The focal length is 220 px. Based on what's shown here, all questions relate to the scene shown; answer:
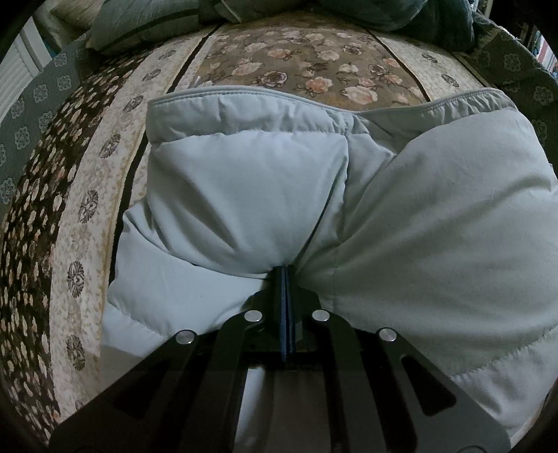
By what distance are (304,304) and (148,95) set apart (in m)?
0.406

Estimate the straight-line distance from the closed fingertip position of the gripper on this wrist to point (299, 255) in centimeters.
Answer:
2.6

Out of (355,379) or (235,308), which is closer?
(355,379)

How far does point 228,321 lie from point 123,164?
0.885 ft

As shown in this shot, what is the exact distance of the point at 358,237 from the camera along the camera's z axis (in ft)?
0.351

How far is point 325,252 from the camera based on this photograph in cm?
11.4

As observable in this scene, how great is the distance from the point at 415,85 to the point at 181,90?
0.381 meters

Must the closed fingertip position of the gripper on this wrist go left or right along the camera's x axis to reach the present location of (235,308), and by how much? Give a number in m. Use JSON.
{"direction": "left", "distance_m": 0.020}

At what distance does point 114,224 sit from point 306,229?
0.728 ft

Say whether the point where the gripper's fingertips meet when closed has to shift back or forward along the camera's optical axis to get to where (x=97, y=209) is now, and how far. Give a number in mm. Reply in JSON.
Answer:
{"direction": "forward", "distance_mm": 75}

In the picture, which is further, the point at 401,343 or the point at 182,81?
the point at 182,81

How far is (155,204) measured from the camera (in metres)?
0.097

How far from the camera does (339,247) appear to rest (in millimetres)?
111

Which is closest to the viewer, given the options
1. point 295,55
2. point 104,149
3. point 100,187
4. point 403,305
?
point 403,305

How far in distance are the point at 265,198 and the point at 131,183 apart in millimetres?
208

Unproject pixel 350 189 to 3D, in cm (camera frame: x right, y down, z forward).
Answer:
(4.0, -1.9, 11.6)

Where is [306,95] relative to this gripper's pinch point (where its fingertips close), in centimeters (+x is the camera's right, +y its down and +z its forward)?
(3.5, -19.2, 10.1)

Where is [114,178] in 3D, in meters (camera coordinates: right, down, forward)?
(-0.217, -0.058, 0.220)

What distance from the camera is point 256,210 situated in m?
0.100

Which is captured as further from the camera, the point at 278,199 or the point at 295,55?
the point at 295,55

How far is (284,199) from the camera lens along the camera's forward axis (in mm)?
102

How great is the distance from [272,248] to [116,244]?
194 mm

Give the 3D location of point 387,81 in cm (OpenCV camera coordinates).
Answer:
(16.6, -21.5, 24.3)

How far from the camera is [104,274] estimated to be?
0.577 ft

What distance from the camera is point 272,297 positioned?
9.1cm

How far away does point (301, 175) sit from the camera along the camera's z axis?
0.103 m

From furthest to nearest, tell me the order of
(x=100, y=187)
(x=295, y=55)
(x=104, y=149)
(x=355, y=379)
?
(x=295, y=55) → (x=104, y=149) → (x=100, y=187) → (x=355, y=379)
